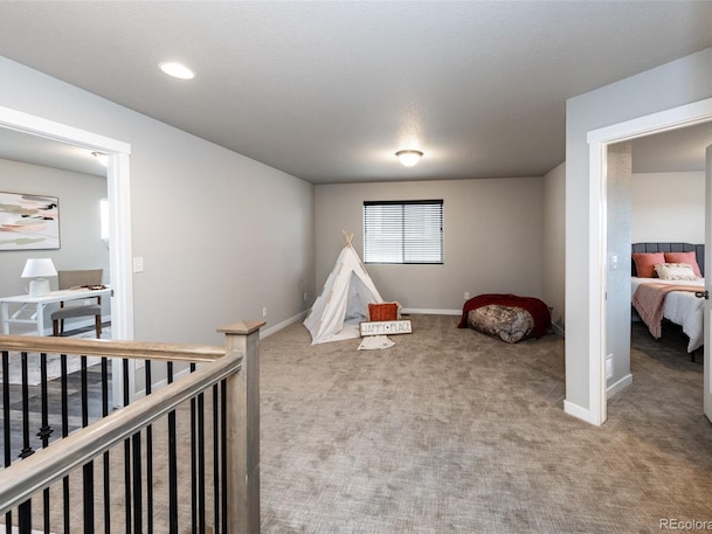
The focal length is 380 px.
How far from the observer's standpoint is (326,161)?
4.93 meters

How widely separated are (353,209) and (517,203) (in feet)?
9.08

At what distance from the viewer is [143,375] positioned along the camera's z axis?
3.19m

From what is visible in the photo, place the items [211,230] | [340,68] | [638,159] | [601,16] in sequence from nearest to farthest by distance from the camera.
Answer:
[601,16], [340,68], [211,230], [638,159]

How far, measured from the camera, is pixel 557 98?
276 centimetres

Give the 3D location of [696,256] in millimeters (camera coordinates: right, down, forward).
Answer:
(5057, -156, 5547)

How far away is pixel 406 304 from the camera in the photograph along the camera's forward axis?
22.1ft

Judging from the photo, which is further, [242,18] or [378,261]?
[378,261]

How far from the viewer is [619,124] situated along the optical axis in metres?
2.43

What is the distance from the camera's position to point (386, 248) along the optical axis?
22.3 feet

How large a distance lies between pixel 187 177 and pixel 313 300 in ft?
12.0

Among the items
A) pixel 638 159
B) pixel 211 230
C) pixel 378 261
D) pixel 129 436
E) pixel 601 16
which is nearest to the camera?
pixel 129 436

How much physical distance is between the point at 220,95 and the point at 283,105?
45 cm

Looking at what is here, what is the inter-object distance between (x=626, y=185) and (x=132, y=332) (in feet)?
13.9

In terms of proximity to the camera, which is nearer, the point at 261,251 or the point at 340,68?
the point at 340,68

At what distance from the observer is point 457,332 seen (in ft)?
17.3

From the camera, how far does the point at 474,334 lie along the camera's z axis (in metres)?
5.10

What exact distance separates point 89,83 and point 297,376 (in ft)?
9.11

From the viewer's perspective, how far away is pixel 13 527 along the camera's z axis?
73.9 inches

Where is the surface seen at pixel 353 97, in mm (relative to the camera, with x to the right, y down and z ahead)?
(-17, -1221, 2723)

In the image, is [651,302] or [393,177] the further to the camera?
[393,177]

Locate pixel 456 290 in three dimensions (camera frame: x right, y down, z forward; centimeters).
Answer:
(174, 41, 653)

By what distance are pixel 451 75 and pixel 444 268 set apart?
4.46m
